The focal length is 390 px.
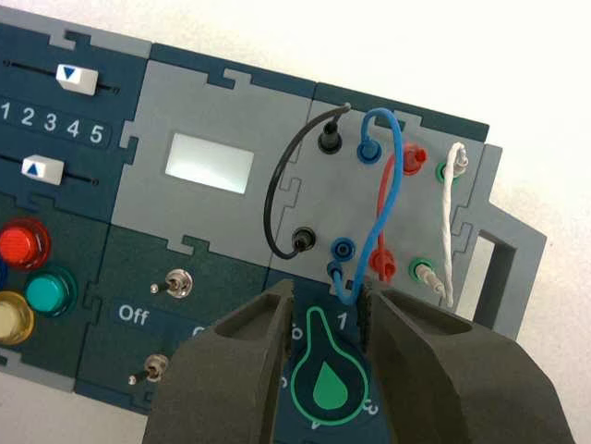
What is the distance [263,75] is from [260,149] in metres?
0.042

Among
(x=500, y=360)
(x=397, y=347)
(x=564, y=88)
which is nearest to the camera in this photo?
(x=500, y=360)

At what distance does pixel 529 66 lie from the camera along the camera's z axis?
289mm

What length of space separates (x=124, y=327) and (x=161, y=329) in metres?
0.023

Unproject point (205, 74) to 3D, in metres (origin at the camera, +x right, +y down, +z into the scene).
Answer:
(-0.051, -0.084, 0.225)

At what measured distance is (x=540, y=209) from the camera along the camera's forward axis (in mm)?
296

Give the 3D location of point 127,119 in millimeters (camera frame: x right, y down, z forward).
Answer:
(-98, -60, 230)

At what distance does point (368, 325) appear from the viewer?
12.4 centimetres

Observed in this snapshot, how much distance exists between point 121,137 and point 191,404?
19.9cm

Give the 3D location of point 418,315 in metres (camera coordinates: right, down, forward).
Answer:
(0.032, 0.024, 0.101)

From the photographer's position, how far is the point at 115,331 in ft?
0.777

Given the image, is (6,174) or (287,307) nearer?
(287,307)

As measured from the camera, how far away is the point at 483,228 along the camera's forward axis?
215 mm

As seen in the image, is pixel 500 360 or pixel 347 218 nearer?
pixel 500 360

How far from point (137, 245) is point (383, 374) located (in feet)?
0.561

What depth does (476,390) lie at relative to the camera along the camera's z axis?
7.0 cm

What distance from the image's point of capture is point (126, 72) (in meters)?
0.229

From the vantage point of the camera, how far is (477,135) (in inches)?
8.45

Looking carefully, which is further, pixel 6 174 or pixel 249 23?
pixel 249 23

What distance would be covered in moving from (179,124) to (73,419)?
0.276 metres

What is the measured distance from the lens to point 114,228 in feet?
0.767

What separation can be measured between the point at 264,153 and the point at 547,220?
225 millimetres

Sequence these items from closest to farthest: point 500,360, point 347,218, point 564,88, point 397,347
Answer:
1. point 500,360
2. point 397,347
3. point 347,218
4. point 564,88
